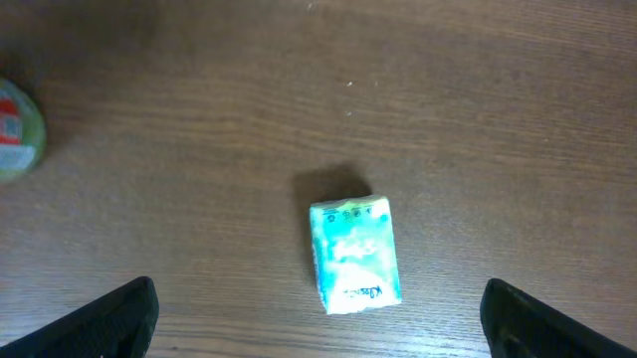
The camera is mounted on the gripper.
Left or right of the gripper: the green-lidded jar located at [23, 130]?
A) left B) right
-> A) left
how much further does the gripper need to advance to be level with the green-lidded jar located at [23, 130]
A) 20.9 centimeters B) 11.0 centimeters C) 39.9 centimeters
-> B) 11.0 centimeters
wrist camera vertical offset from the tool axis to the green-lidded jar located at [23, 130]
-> 1.8 centimeters up
